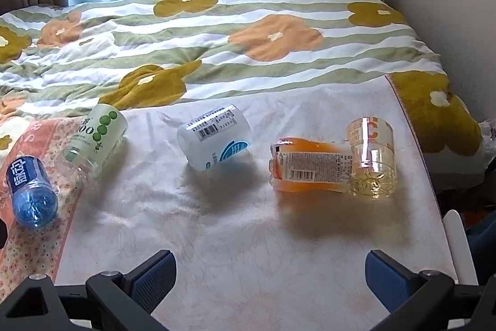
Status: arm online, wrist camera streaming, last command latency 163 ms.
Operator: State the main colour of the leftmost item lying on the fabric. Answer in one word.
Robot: blue
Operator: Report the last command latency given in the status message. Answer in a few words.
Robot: 163 ms
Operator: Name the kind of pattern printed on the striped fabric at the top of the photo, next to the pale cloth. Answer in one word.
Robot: flowers
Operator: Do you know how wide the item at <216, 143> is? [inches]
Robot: about 3.3 inches
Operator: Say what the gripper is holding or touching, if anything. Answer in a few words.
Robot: nothing
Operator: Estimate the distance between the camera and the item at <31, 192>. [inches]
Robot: about 12.8 inches
